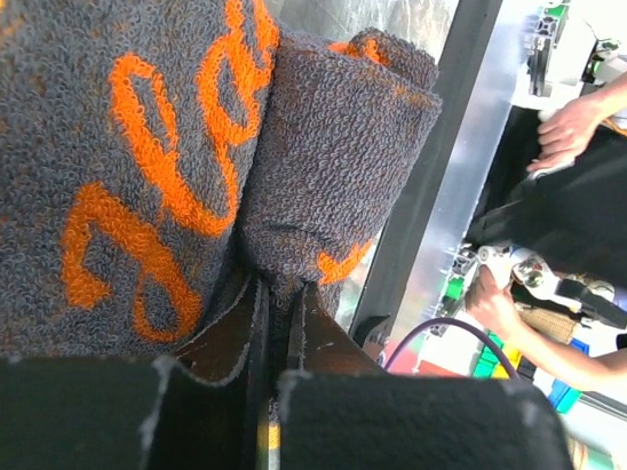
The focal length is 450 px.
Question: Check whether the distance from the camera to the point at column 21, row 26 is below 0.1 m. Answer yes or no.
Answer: Yes

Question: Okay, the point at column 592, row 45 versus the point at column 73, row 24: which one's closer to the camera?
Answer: The point at column 73, row 24

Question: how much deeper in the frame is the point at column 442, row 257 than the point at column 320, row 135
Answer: 0.496 m

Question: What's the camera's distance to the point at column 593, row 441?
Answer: 2.220 m

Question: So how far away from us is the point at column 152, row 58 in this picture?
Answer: 0.090 m

